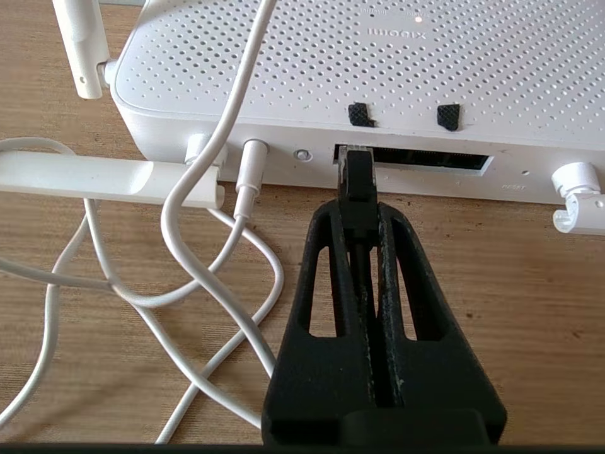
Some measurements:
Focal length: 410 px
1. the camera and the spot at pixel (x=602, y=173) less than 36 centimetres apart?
yes
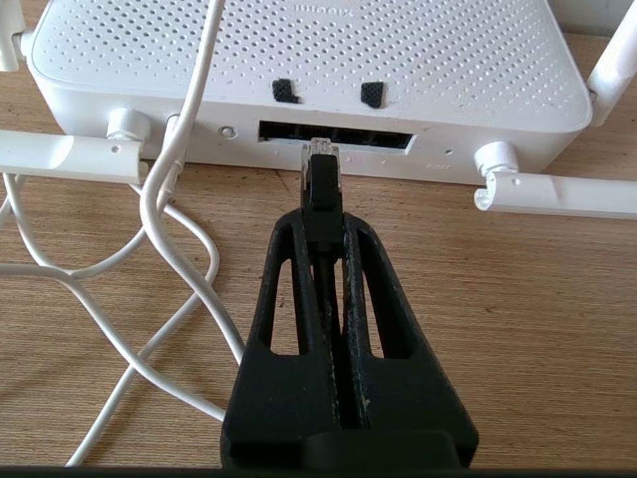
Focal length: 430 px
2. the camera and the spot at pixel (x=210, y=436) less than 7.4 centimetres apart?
no
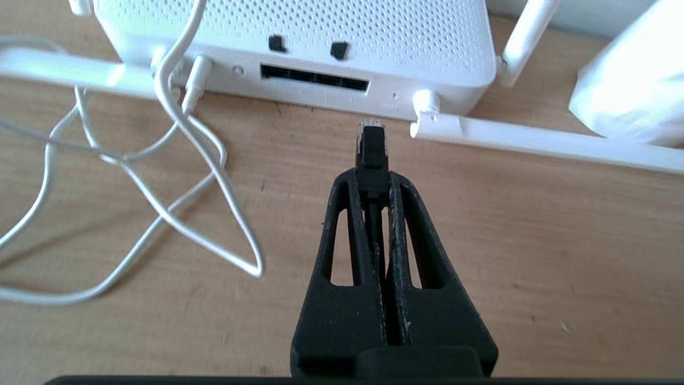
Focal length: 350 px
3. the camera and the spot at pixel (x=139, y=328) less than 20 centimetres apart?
yes
